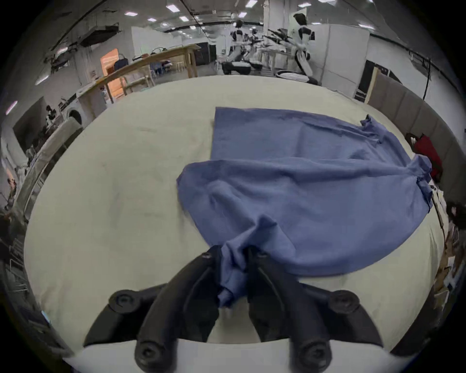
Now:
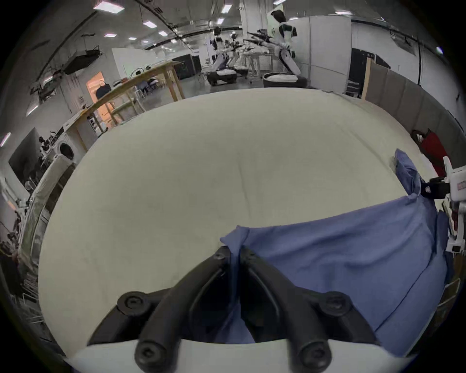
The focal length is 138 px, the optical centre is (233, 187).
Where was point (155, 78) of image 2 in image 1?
[169, 61]
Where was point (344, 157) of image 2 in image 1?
[347, 122]
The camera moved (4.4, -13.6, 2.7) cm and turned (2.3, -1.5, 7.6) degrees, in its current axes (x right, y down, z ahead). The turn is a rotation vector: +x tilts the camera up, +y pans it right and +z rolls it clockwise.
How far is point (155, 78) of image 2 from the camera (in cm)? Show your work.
Match in image 1: (169, 61)
Lens distortion: too large to triangulate
Estimated depth ≈ 430.8 cm
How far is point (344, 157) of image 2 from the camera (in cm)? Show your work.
Match in image 1: (347, 122)
Lens distortion: too large to triangulate
Estimated depth ≈ 22.6 cm
